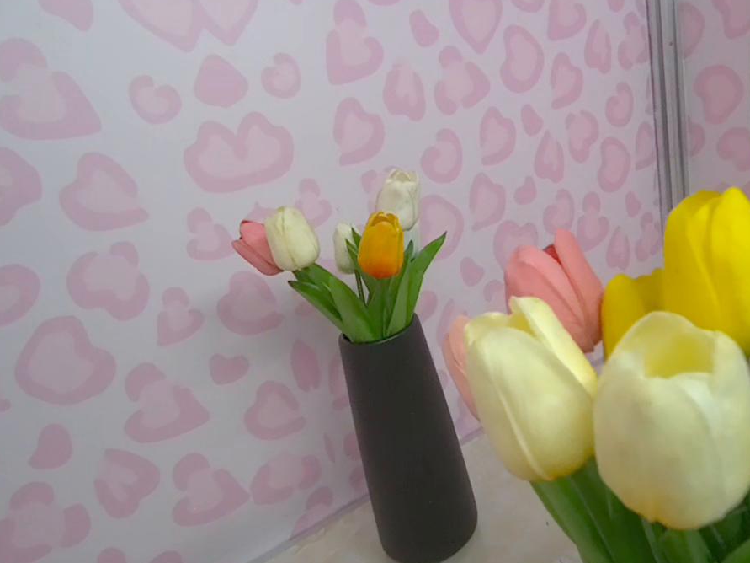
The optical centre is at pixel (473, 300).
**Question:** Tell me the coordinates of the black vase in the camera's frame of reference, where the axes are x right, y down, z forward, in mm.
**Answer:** (-32, 143, 495)

